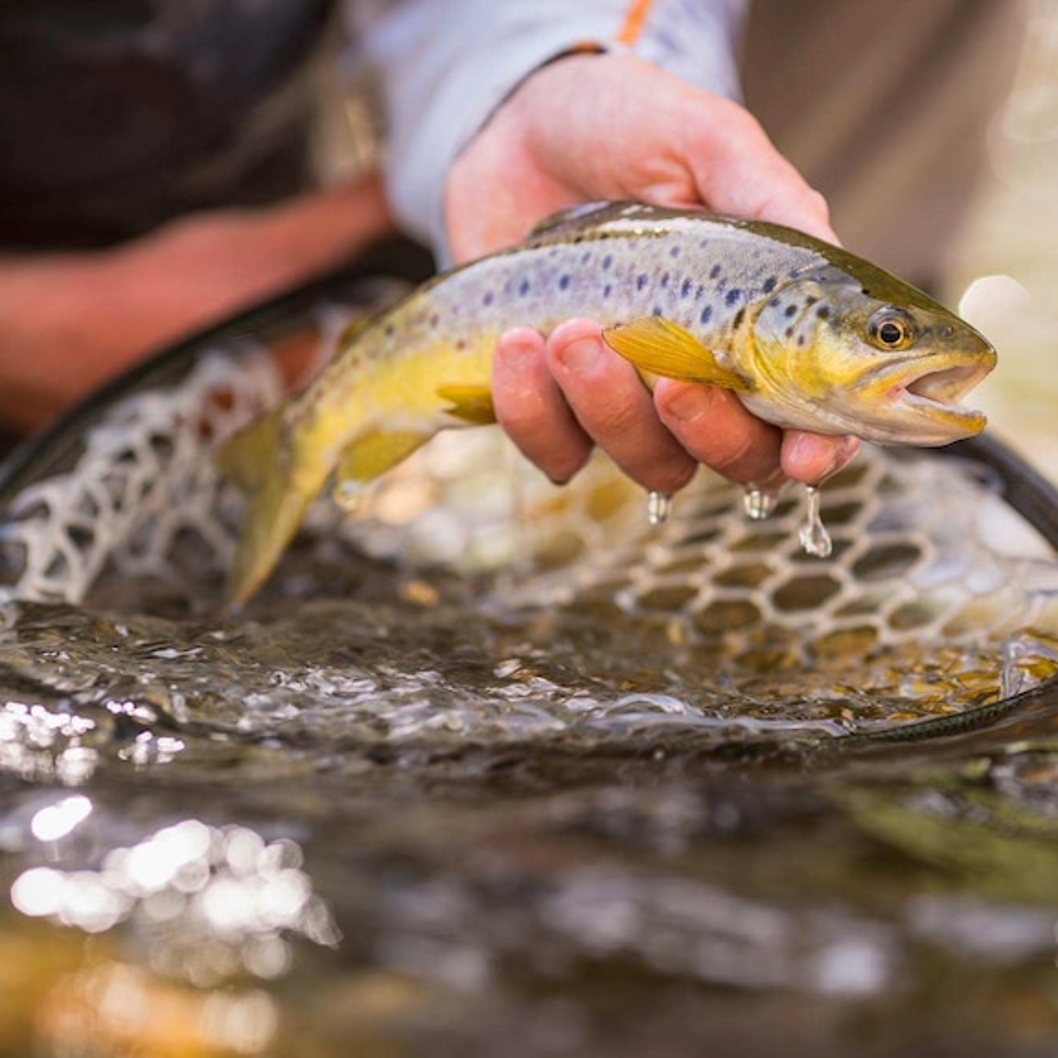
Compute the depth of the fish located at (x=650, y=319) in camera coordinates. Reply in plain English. The distance between the lens and the fish located at (x=650, y=319) is 64.2 centimetres.
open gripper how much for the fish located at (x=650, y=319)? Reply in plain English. For the fish located at (x=650, y=319), the width is 5.1 centimetres.
